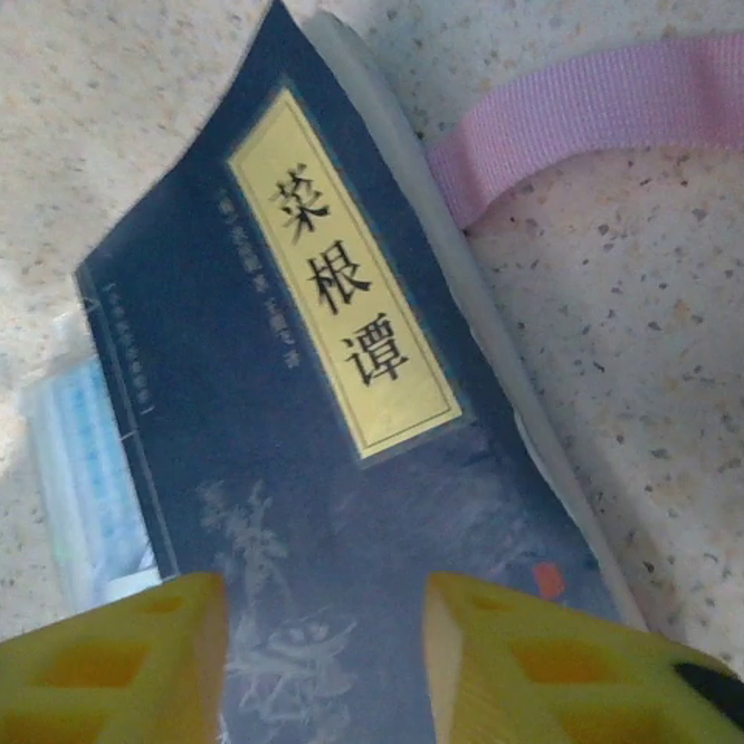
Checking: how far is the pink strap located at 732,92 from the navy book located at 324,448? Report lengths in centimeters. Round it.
13 cm.

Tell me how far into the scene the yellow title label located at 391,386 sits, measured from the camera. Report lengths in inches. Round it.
6 in.

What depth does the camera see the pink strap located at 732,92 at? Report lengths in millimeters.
133 mm.

